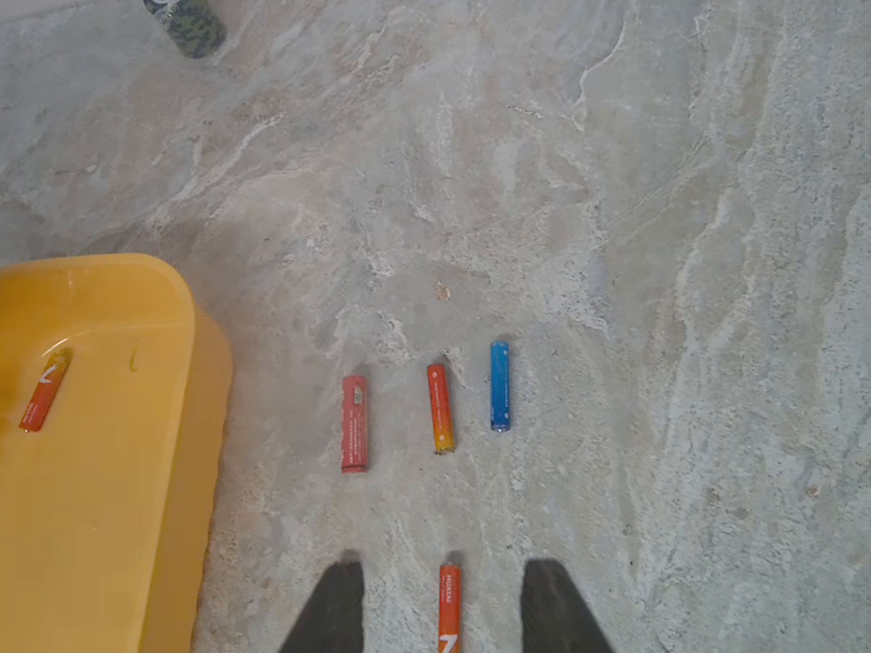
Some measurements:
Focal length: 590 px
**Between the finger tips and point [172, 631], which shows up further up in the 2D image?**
The finger tips.

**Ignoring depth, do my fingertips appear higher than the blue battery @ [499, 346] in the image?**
No.

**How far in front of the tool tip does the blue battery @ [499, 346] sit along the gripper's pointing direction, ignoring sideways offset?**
~205 millimeters.

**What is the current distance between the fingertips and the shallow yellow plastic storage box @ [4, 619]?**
~357 millimeters.

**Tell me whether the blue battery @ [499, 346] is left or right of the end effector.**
Right.

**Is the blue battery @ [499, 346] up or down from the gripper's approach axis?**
Down.

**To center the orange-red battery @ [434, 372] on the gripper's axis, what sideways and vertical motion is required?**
5 millimeters left, 114 millimeters down.

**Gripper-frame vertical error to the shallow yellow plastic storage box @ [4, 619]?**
225 millimeters down.

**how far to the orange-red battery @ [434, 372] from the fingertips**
~230 millimeters.

